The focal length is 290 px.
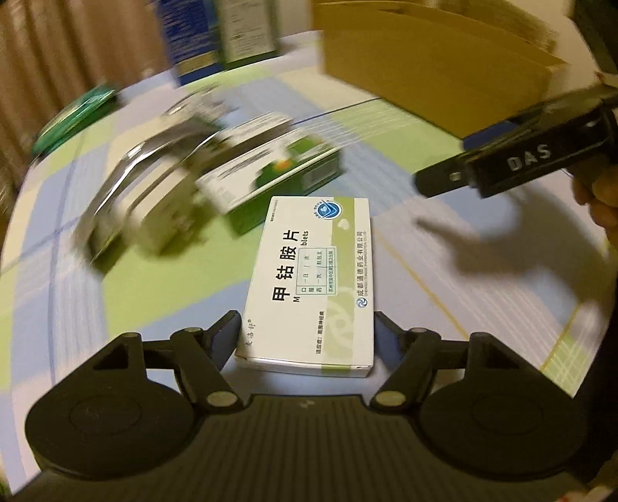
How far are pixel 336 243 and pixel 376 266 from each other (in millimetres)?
38

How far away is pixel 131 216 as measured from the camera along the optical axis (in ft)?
0.55

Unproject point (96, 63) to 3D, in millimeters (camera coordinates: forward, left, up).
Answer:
(665, 753, 655)

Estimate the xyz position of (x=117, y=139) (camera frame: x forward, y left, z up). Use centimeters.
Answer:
(32.9, 27.1, 15.4)

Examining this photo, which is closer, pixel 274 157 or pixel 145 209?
pixel 145 209

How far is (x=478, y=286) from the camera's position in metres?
0.18

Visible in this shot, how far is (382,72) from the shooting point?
317 mm

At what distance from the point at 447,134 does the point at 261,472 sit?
13.69 inches

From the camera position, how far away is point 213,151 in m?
0.24

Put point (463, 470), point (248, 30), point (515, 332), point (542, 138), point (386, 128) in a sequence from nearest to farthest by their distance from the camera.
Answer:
1. point (463, 470)
2. point (542, 138)
3. point (515, 332)
4. point (386, 128)
5. point (248, 30)

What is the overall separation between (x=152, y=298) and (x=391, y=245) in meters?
0.18

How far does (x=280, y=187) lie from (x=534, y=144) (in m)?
0.17

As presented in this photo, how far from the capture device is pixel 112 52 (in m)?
0.70

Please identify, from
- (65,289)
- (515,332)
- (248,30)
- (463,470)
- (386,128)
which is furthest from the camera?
(248,30)

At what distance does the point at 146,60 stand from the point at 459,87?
112.1 cm

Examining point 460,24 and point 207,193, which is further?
point 460,24

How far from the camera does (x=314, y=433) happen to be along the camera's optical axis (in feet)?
0.17

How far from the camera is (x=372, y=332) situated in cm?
14.1

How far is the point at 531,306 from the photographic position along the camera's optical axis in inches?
6.40

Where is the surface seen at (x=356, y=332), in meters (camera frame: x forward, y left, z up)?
(0.141, -0.025, -0.044)

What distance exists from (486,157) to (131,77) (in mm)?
1224

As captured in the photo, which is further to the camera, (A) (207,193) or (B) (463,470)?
(A) (207,193)

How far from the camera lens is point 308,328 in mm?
144
